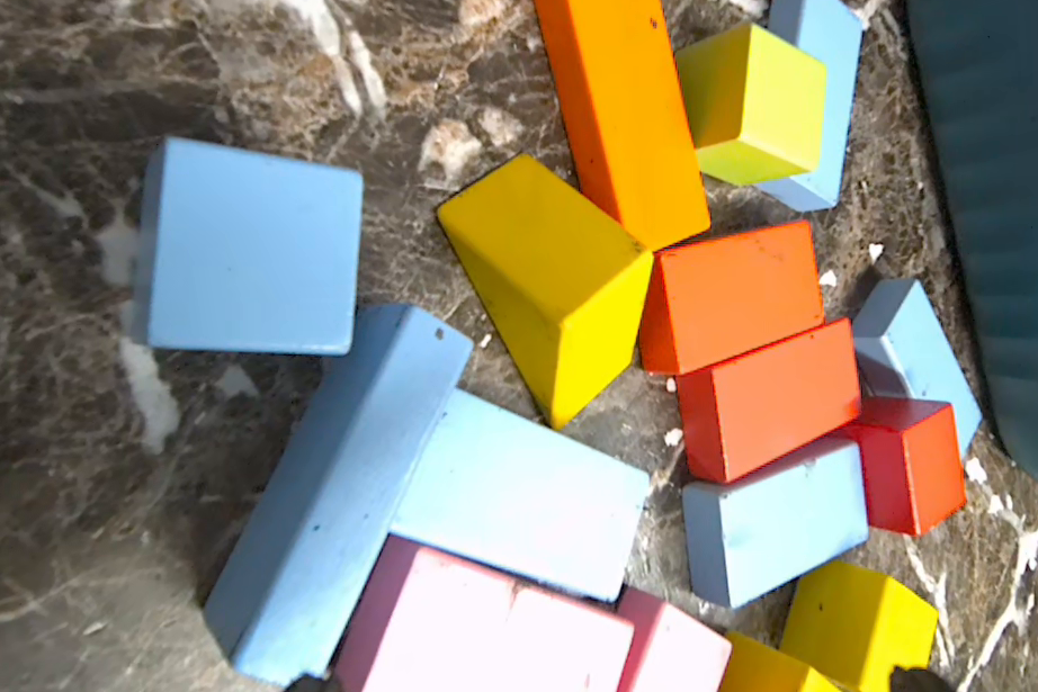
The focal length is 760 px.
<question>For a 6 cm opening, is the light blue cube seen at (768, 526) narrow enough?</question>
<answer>Yes.</answer>
